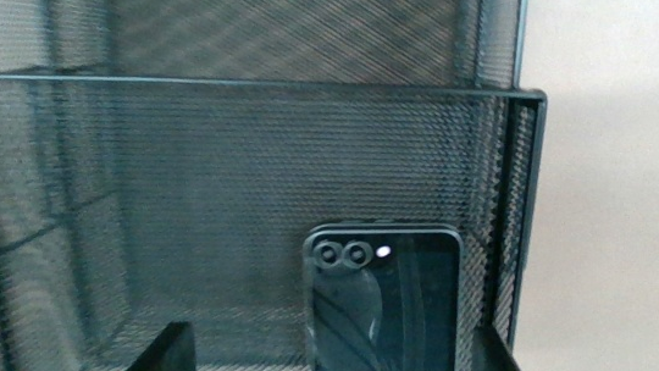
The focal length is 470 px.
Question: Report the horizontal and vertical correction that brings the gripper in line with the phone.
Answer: Right by 17 mm and up by 2 mm

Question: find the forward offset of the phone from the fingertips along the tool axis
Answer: 51 mm

